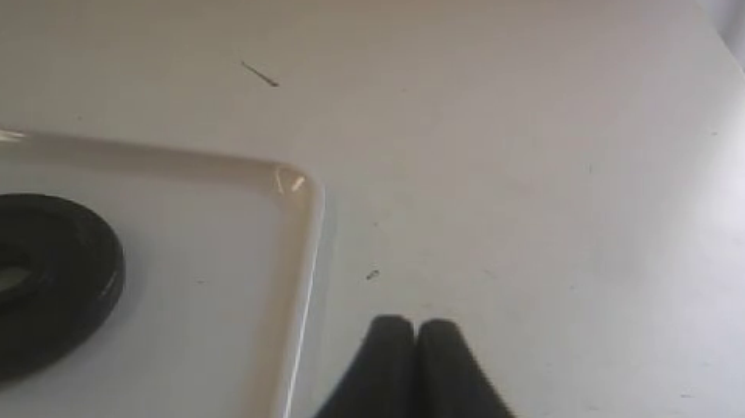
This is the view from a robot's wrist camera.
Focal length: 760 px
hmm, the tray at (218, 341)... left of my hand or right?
Left, as far as I can tell.
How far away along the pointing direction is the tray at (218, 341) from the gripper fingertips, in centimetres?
The tray at (218, 341) is 17.7 centimetres ahead.
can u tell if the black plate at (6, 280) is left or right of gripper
It's left for the black plate at (6, 280).
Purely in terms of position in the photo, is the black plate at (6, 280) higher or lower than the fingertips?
In the photo, the black plate at (6, 280) appears higher than the fingertips.
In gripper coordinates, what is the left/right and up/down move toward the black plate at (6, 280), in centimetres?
You'd move 16.7 centimetres left and 8.5 centimetres down.
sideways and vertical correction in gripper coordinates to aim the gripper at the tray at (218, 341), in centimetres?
Shift 8.1 centimetres left and 11.0 centimetres down.
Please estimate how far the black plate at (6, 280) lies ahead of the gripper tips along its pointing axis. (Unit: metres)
Still 0.185 metres.
